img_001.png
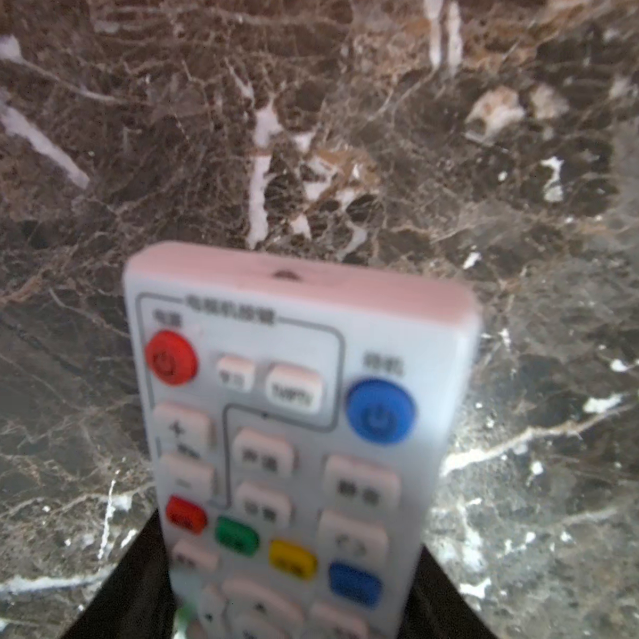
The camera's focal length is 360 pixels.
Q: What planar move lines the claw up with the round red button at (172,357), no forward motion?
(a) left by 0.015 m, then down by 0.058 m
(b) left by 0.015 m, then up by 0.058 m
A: b
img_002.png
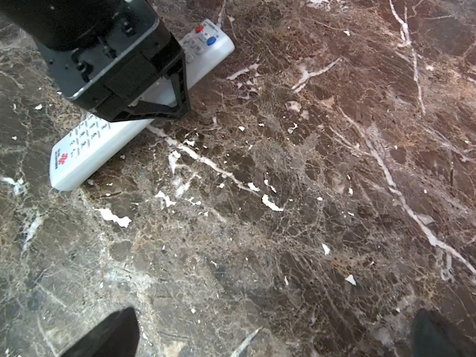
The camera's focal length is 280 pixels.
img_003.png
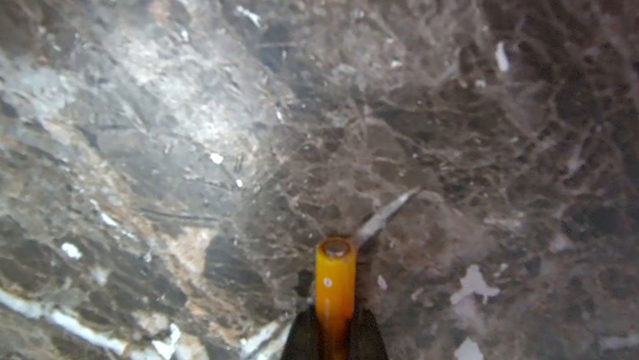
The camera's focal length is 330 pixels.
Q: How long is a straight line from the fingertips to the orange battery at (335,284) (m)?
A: 0.018 m
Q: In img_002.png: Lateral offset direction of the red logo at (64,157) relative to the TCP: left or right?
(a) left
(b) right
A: a
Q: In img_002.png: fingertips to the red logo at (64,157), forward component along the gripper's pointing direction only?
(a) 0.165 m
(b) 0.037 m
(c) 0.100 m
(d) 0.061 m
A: a
